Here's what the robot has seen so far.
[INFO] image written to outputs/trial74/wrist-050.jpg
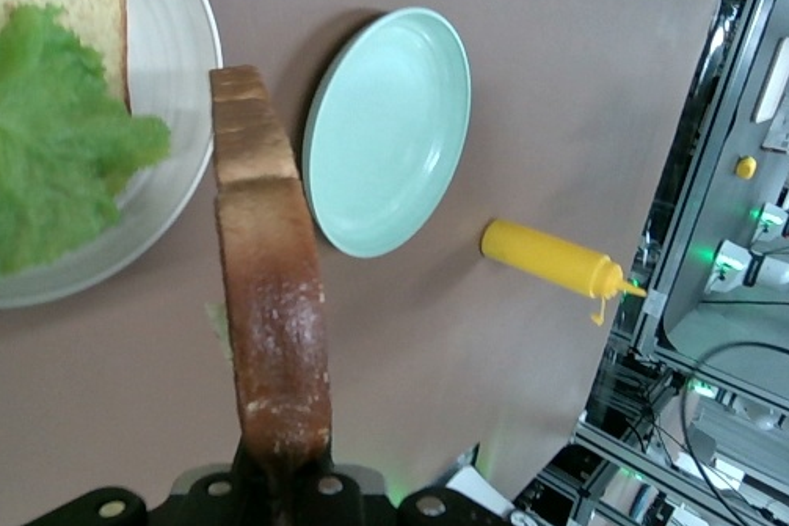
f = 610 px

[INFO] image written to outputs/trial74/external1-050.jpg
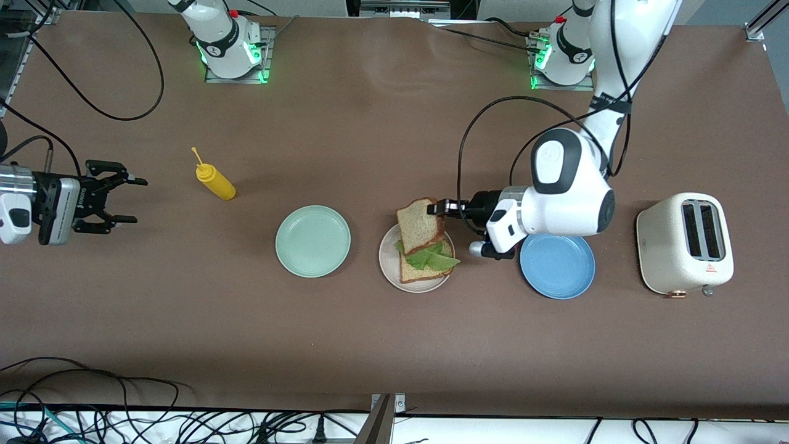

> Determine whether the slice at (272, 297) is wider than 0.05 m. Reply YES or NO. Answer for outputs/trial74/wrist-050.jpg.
NO.
